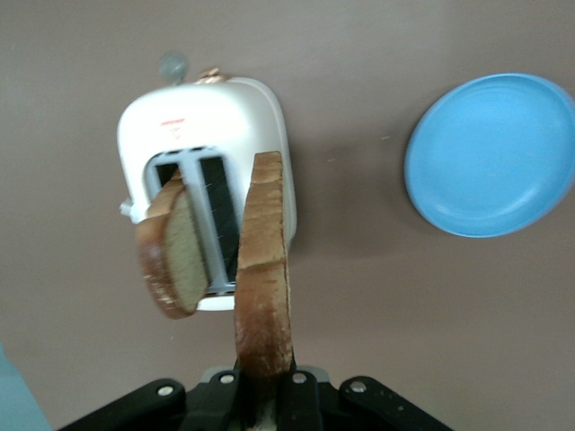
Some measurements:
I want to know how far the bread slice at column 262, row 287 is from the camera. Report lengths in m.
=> 0.115 m
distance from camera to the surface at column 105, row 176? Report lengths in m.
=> 0.493 m
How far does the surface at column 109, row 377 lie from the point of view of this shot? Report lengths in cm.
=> 64.4 cm
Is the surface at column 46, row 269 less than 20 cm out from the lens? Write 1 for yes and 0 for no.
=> 0
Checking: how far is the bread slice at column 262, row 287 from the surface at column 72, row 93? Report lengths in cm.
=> 47.6 cm
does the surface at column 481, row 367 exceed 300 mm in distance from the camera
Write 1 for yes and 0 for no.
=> 1
